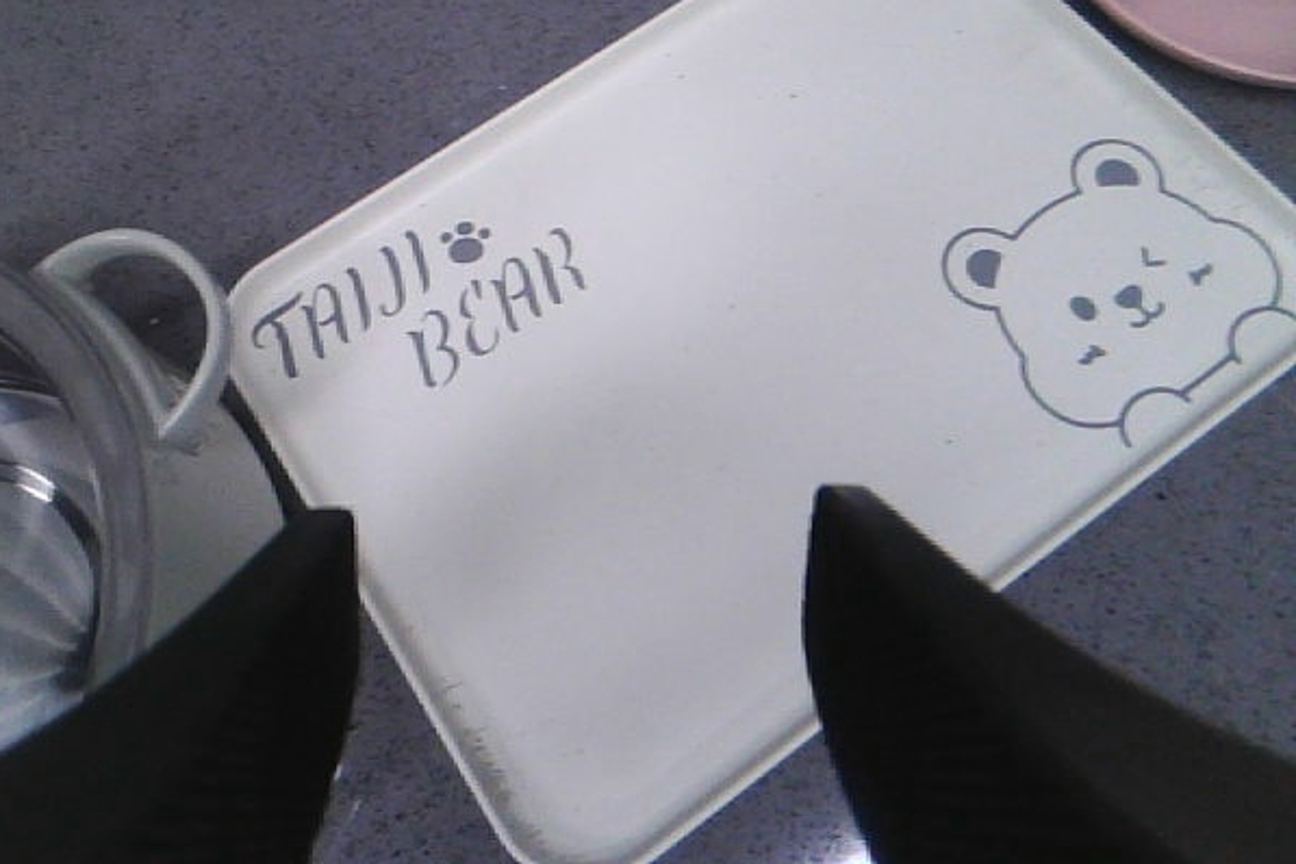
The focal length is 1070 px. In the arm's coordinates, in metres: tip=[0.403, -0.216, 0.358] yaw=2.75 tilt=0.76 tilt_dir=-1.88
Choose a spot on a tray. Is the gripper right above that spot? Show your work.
Tray: at (858, 224)
Spot straight below the gripper: (619, 673)
Error right in the image ≈ 0.100 m
Error up in the image ≈ 0.173 m
Image right, in the arm's axes = (cos(yaw), sin(yaw)) = (cos(2.75), sin(2.75)) = (-0.924, 0.382)
Image up, in the arm's axes = (-sin(yaw), cos(yaw)) = (-0.382, -0.924)
Move = error right × image right + error up × image up = 0.100 × (-0.924, 0.382) + 0.173 × (-0.382, -0.924) = (-0.158, -0.122) m
Goal = tip + move = (0.403, -0.216) + (-0.158, -0.122) = (0.245, -0.338) m
Length of the move = √((-0.158)² + (-0.122)²) = 0.200 m
Lined up (within 0.02 m)? 0.200 ≥ 0.02, so no
